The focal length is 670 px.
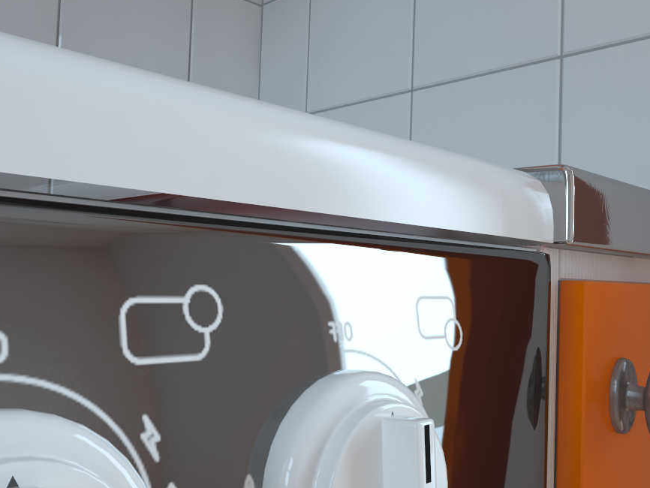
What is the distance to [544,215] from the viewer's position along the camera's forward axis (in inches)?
10.3

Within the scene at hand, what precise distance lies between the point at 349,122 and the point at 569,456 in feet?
2.11

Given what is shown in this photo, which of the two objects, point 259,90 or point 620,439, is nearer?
point 620,439

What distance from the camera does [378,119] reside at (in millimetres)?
834

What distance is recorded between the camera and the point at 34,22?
0.78m

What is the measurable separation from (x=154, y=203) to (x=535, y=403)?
11.9 inches

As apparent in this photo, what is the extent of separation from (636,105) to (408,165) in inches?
19.4

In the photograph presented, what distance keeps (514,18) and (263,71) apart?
1.38ft

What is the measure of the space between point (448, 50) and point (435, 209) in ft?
1.97

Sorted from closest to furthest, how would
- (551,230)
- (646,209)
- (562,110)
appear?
1. (551,230)
2. (646,209)
3. (562,110)

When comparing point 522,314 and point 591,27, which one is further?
point 591,27

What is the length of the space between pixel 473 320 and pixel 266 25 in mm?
878

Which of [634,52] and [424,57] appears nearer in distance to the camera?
[634,52]

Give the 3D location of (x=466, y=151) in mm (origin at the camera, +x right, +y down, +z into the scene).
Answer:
(156, -102, 738)

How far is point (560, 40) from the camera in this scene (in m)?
0.67

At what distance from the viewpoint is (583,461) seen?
0.28 meters

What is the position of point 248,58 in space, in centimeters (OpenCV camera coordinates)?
(-12, -28, 101)

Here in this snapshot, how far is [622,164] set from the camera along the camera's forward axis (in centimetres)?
62

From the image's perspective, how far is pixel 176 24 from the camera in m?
0.92

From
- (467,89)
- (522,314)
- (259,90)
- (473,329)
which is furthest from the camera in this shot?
(259,90)

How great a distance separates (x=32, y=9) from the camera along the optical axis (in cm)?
78

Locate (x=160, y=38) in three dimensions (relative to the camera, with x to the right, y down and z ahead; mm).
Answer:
(-223, -279, 900)

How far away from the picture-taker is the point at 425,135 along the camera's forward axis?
0.78 meters
